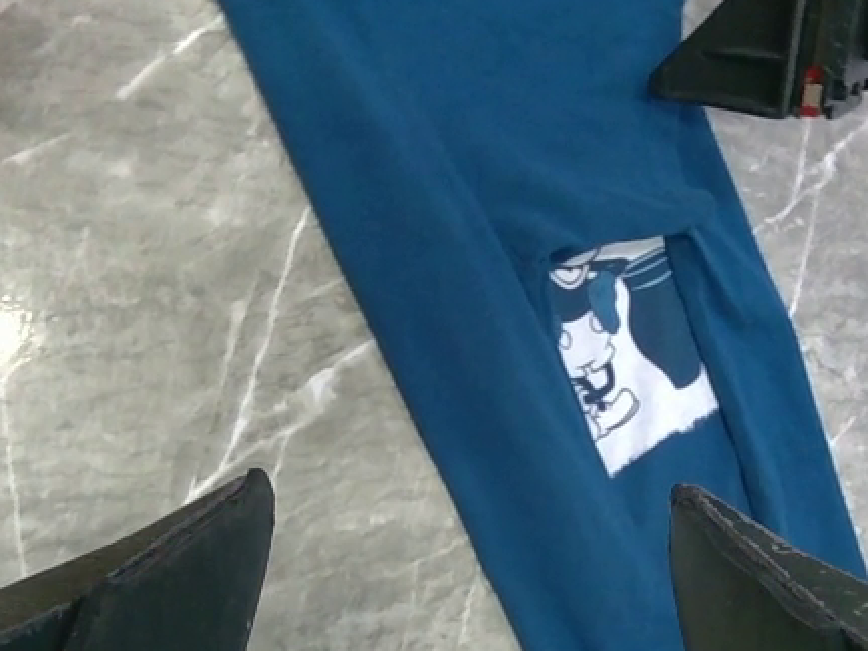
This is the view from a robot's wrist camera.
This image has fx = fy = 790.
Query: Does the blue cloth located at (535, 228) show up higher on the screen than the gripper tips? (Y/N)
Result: Y
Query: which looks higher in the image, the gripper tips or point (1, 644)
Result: the gripper tips
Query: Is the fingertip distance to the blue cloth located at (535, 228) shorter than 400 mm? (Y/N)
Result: Y
